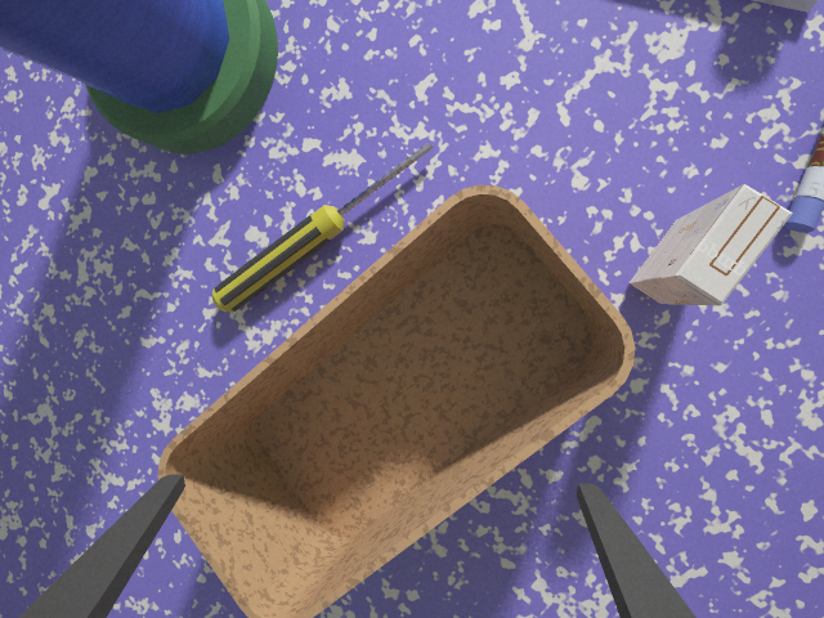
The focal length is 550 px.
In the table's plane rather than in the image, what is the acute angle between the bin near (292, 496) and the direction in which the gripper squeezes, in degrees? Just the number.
40
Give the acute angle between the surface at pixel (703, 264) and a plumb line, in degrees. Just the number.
90
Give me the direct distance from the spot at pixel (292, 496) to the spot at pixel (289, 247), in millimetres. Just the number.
110
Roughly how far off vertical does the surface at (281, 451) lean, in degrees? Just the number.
90
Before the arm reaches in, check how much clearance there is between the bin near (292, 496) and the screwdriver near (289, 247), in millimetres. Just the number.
34
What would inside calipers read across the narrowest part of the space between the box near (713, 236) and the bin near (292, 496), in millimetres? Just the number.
17
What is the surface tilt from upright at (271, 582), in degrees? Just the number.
0
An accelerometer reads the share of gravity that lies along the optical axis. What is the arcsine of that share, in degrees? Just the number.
78
